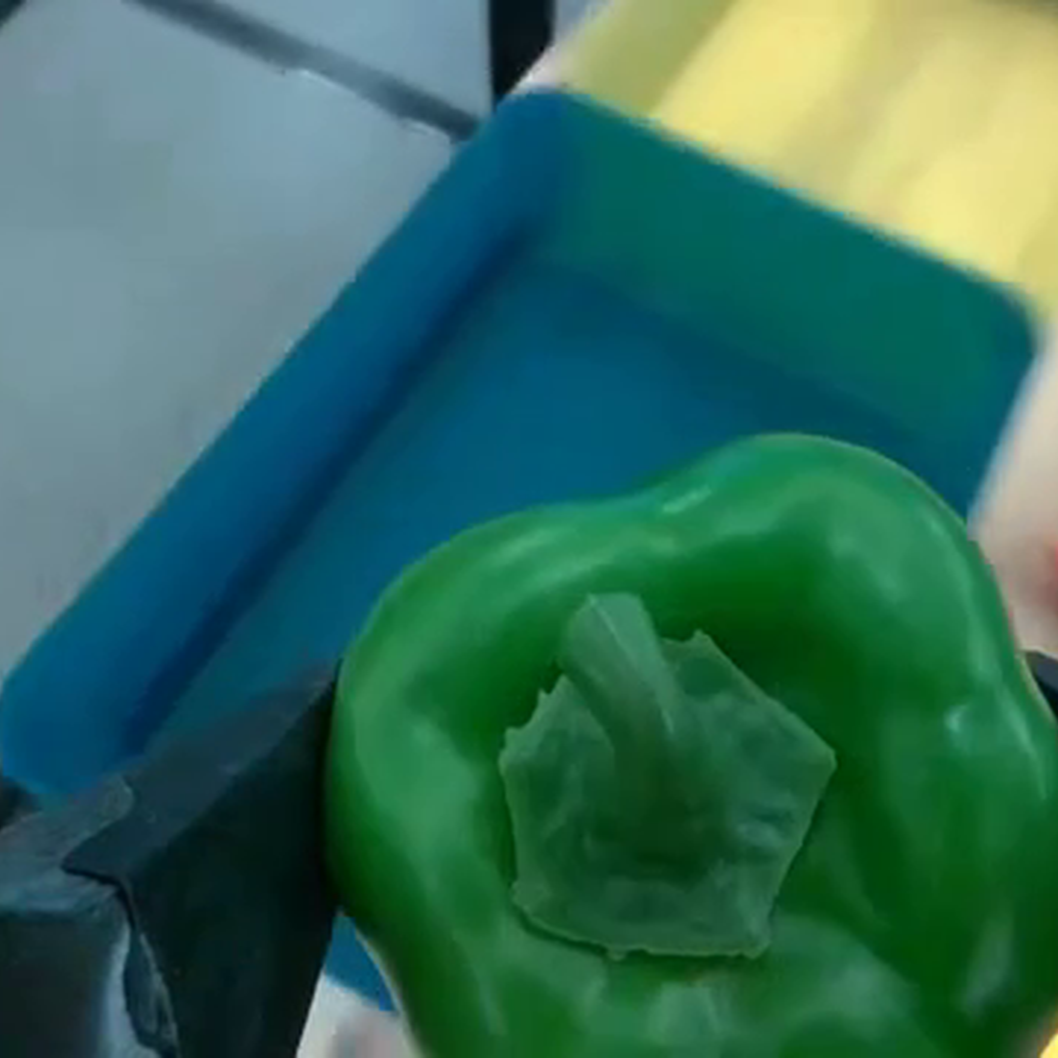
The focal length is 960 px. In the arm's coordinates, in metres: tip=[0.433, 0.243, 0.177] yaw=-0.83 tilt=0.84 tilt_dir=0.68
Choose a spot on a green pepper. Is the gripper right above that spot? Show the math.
Green pepper: at (715, 794)
Spot straight below the gripper: (687, 705)
Offset right in the image: about -0.001 m
Offset up in the image: about -0.016 m
Image right, in the arm's axes = (cos(yaw), sin(yaw)) = (cos(-0.83), sin(-0.83)) = (0.675, -0.738)
Image up, in the arm's axes = (-sin(yaw), cos(yaw)) = (0.738, 0.675)
Move = offset right * image right + offset up * image up = -0.001 * (0.675, -0.738) + (-0.016) * (0.738, 0.675) = (-0.012, -0.010) m
New position = tip + move = (0.433, 0.243) + (-0.012, -0.010) = (0.421, 0.233) m
Distance to move = sqrt((-0.012)^2 + (-0.010)^2) = 0.016 m
Lined up (within 0.02 m)? 0.016 < 0.02, so yes
